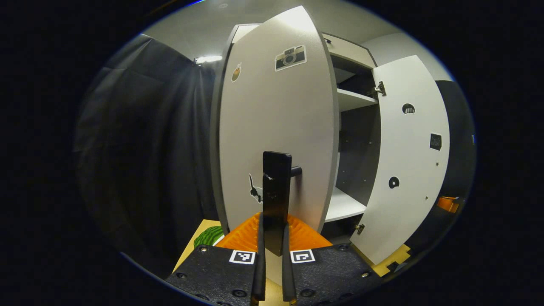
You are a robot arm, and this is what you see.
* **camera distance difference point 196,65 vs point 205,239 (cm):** 23.3
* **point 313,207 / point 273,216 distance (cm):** 3.7
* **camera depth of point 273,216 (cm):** 10.8
